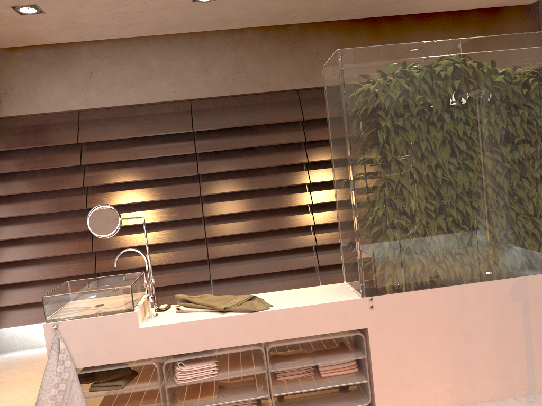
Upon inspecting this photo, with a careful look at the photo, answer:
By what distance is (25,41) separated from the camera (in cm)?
367

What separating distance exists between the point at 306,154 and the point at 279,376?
237 centimetres

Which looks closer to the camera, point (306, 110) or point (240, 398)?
point (240, 398)

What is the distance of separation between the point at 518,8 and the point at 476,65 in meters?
2.74

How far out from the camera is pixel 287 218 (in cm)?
425

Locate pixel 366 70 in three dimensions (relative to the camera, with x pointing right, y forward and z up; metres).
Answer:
(0.45, 2.23, 0.63)

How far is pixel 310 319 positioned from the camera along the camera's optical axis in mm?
2269

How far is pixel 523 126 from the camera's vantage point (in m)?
2.32

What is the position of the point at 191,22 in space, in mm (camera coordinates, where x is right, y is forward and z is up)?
(-622, 3663, 1407)

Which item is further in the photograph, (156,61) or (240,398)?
(156,61)

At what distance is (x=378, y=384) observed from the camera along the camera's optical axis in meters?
2.32

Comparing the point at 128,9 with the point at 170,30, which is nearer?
the point at 128,9

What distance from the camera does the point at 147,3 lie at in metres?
3.19

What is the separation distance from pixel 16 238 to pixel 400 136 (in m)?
3.37

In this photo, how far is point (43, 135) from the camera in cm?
403

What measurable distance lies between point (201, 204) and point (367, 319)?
237cm

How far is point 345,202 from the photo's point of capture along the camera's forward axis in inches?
93.9

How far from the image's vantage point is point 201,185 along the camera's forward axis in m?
4.17

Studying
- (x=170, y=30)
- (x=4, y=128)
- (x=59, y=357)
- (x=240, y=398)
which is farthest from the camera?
(x=4, y=128)

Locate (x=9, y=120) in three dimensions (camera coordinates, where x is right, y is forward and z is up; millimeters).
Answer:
(-2284, 4097, 723)

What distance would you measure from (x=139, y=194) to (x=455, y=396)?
2915 millimetres

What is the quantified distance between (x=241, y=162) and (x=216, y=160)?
22cm

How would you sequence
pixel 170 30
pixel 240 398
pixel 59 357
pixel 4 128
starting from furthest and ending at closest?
pixel 4 128
pixel 170 30
pixel 240 398
pixel 59 357
